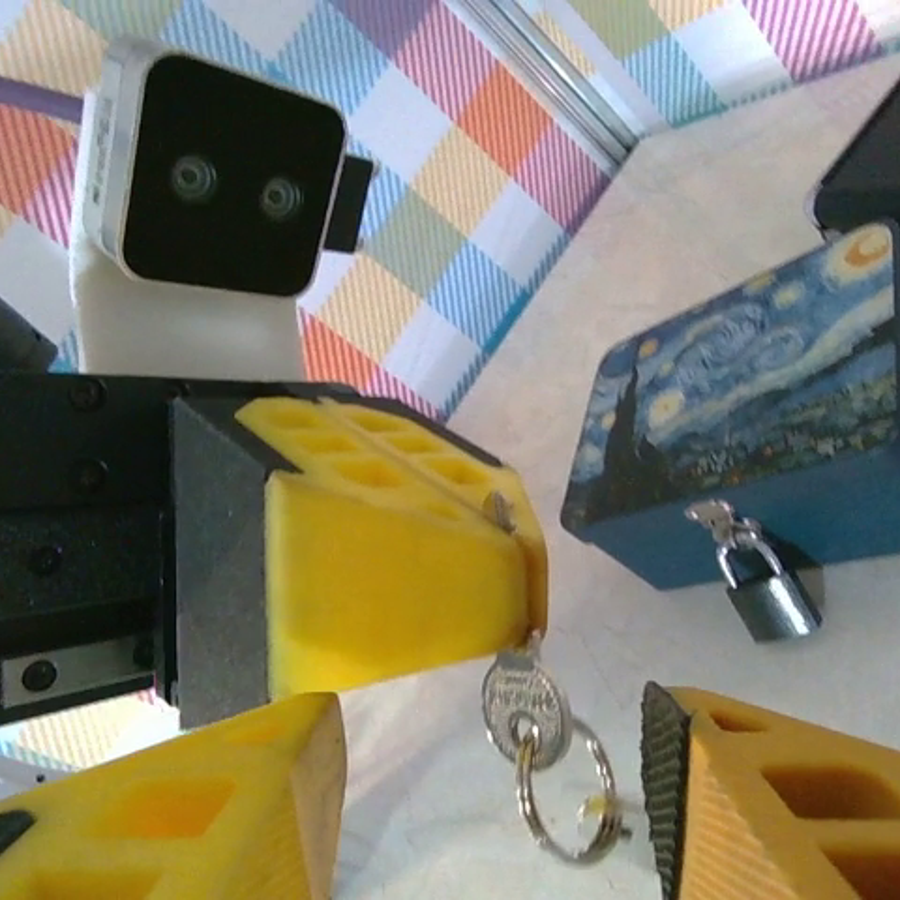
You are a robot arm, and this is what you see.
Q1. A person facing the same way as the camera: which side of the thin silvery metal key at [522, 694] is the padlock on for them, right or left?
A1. Right

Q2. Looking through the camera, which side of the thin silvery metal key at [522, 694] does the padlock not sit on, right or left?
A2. Left

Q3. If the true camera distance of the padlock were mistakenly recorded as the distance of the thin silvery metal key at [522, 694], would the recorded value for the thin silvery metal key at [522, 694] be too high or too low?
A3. Too high

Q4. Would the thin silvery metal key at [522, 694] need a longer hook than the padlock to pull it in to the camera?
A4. No

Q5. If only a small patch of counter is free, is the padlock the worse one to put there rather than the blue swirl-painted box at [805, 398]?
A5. No

